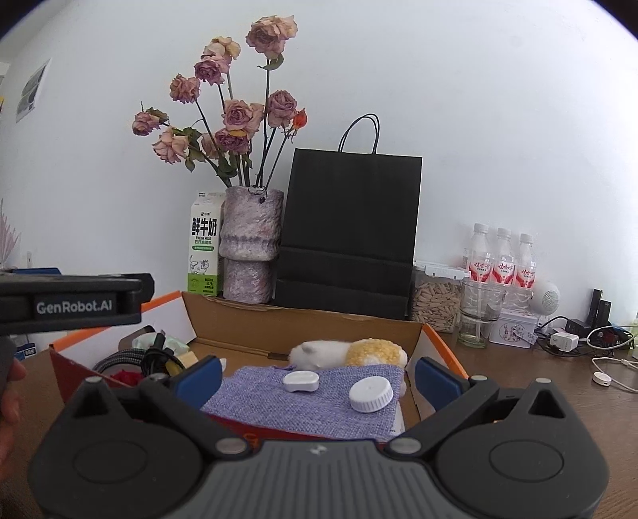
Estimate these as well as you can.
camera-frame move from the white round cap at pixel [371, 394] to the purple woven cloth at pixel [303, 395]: 46 mm left, 11 mm down and 29 mm forward
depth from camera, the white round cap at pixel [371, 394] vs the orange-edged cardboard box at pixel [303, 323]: closer
